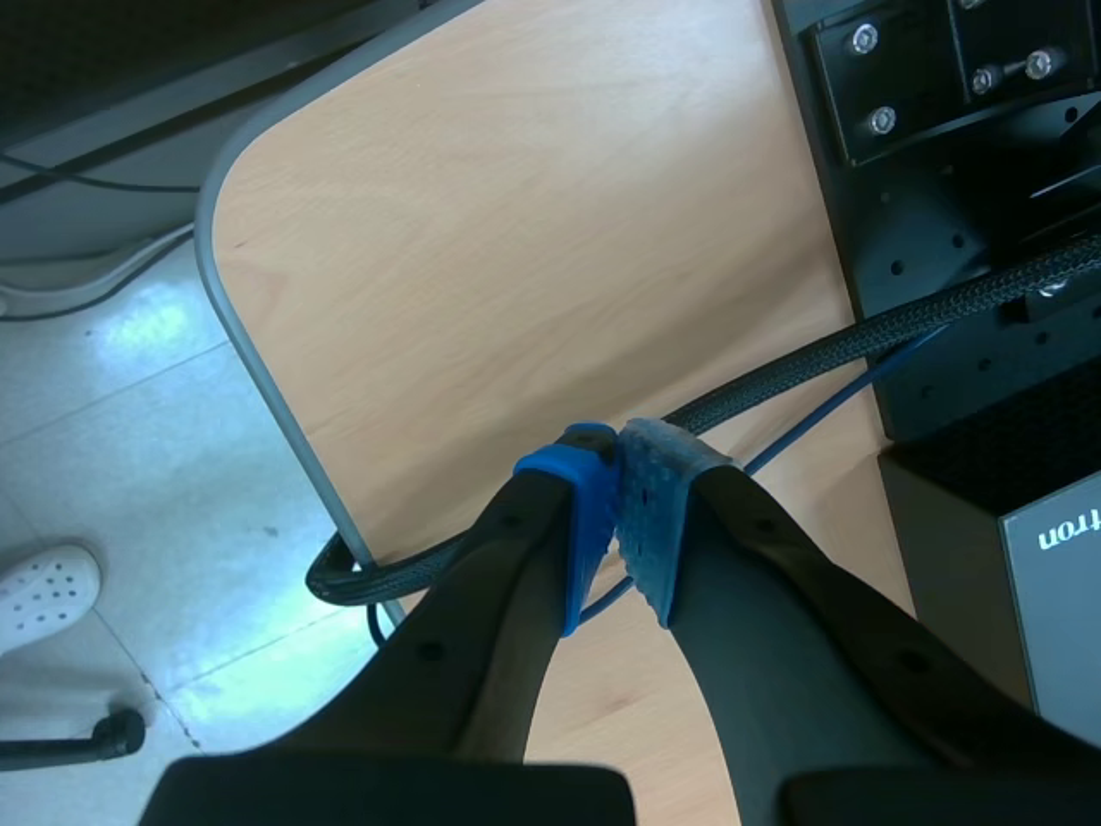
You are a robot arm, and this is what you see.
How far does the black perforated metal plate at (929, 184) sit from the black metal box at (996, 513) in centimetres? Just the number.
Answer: 13.6
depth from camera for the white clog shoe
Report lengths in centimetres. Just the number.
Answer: 95.8
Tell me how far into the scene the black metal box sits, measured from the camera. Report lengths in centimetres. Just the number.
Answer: 25.0
